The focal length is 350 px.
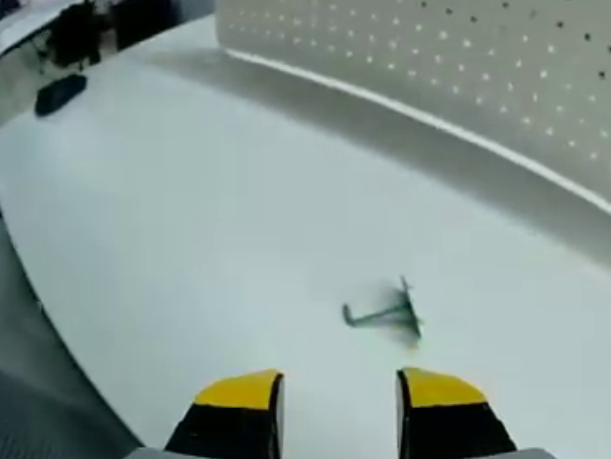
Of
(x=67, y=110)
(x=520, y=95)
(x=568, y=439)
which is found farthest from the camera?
(x=67, y=110)

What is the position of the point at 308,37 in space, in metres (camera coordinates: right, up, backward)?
(0.000, 0.230, -0.377)

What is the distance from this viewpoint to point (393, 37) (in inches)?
12.28

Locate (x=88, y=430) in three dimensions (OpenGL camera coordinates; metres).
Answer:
(-0.136, -0.124, -0.159)

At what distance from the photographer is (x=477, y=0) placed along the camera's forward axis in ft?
0.760

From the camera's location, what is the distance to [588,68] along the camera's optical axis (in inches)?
7.93

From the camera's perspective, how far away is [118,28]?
82.65 inches

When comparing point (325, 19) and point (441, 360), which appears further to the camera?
point (325, 19)

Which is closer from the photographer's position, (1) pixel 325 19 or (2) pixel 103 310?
(2) pixel 103 310

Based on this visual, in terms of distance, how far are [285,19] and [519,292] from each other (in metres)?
0.392

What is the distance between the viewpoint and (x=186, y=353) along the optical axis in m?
0.198

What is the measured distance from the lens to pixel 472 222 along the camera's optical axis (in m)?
0.260

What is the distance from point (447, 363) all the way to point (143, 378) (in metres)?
0.185

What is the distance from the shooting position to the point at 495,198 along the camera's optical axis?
0.908ft

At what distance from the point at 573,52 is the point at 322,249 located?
10.63 inches

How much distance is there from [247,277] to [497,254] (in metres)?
0.185

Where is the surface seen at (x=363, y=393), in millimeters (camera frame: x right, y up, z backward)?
(31, -93, -181)

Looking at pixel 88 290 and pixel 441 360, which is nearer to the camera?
pixel 441 360

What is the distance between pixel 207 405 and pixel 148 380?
129 millimetres

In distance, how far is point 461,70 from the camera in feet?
0.948

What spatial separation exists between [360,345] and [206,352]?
93 mm

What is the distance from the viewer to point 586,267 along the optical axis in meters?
0.223

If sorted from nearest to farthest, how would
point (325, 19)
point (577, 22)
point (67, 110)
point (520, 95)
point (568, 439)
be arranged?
point (568, 439) < point (577, 22) < point (520, 95) < point (325, 19) < point (67, 110)
